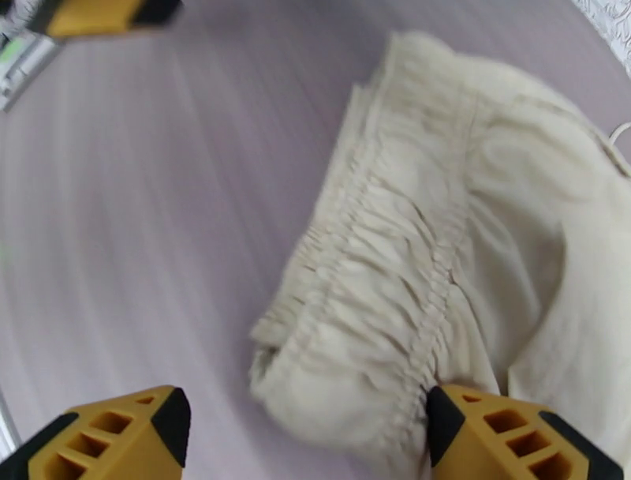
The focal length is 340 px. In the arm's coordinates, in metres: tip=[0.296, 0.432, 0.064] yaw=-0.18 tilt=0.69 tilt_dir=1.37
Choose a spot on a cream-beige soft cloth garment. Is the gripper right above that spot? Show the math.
Cream-beige soft cloth garment: pixel (463, 252)
Going straight down, the gripper lands at: (318, 377)
Offset right in the image ~ 0.065 m
Offset up in the image ~ 0.054 m
Image right, in the arm's axes = (cos(yaw), sin(yaw)) = (cos(-0.18), sin(-0.18)) = (0.984, -0.179)
Image up, in the arm's axes = (-sin(yaw), cos(yaw)) = (0.179, 0.984)
Move = offset right * image right + offset up * image up = 0.065 * (0.984, -0.179) + 0.054 * (0.179, 0.984) = (0.074, 0.042) m
Goal = tip + move = (0.296, 0.432) + (0.074, 0.042) = (0.370, 0.474) m
Distance to move = sqrt(0.074**2 + 0.042**2) = 0.085 m
Lined up (within 0.02 m)? 0.085 >= 0.02, so no
